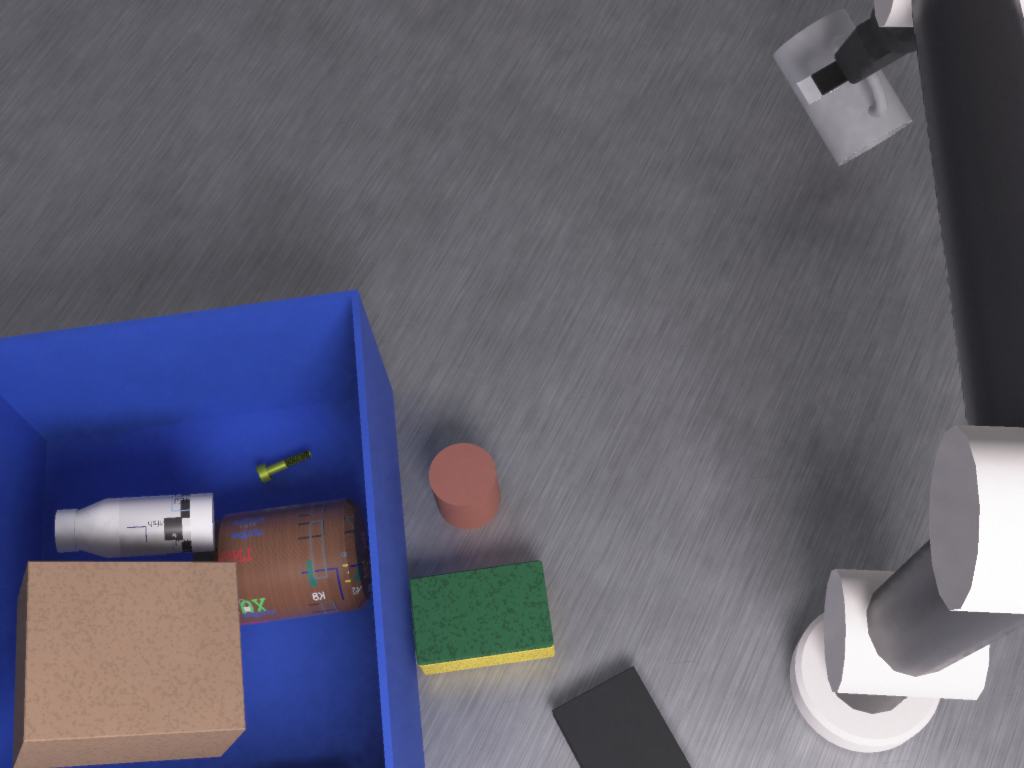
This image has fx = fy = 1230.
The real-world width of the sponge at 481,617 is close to 7.2cm.
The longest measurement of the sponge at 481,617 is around 10.1cm.
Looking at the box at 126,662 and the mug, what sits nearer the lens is the box.
